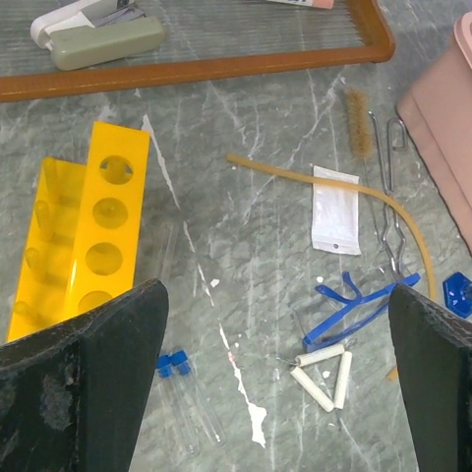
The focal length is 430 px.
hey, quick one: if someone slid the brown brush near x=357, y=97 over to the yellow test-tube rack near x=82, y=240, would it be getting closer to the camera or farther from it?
closer
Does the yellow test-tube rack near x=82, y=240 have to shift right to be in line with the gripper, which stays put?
yes
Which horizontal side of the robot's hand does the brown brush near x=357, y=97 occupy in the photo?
right
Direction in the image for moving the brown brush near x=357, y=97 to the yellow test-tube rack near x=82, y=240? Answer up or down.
down
